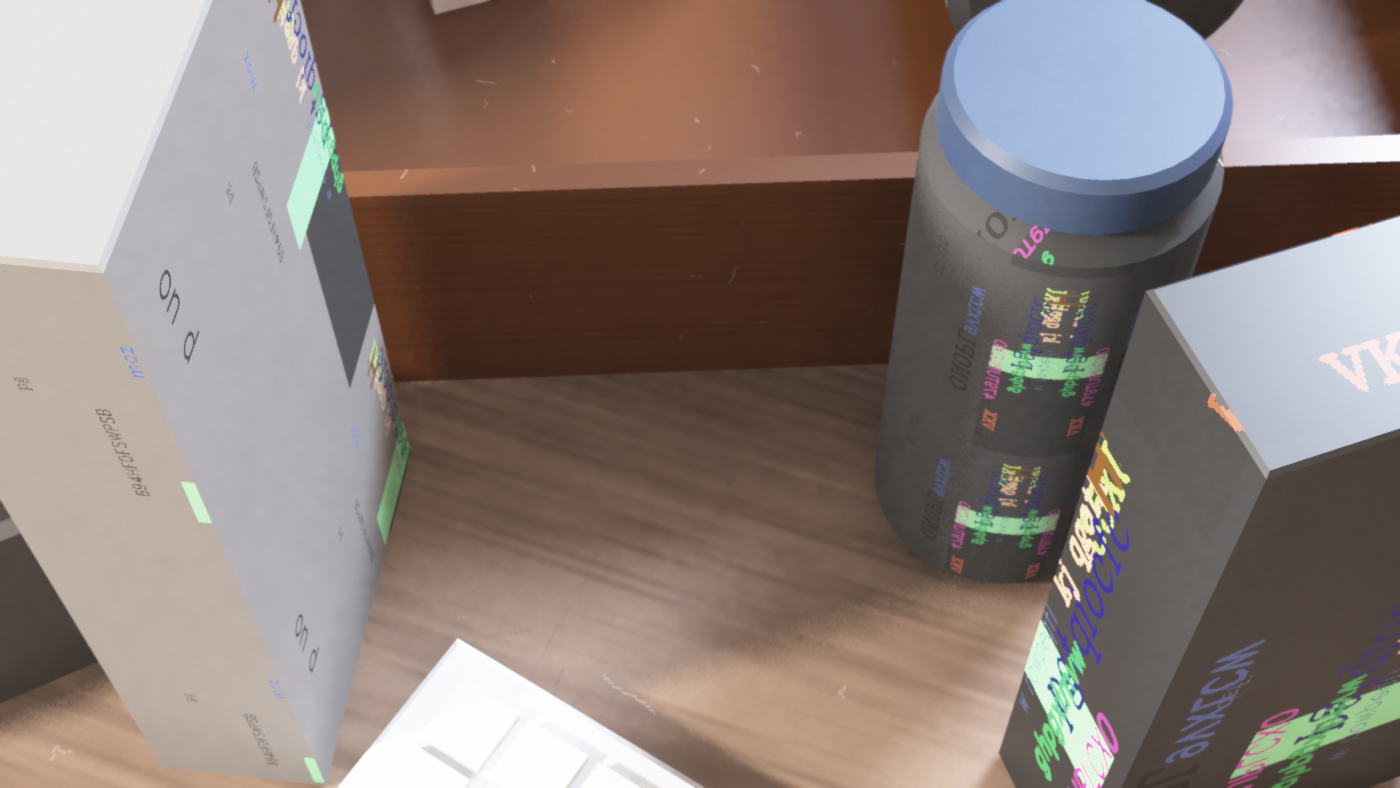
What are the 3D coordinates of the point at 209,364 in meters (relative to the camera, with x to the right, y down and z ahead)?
(-0.085, -0.005, 0.313)

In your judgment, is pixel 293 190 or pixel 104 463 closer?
pixel 104 463

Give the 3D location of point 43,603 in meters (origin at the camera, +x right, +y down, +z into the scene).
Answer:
(-0.149, 0.048, 0.410)

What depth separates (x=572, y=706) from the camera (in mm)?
431

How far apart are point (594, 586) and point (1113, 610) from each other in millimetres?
157

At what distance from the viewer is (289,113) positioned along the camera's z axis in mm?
344

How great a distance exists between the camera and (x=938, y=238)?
0.360 m

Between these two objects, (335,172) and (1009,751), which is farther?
(1009,751)

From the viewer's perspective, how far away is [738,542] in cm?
45.7

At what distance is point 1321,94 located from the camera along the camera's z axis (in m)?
0.542

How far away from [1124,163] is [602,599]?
0.593 feet

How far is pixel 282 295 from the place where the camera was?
350 mm

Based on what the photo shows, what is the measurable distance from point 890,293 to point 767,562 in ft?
0.249

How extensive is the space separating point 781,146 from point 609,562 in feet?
0.480

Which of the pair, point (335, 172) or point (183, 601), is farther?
point (335, 172)

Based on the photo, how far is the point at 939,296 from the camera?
0.371 m

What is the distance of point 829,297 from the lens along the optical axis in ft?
1.521
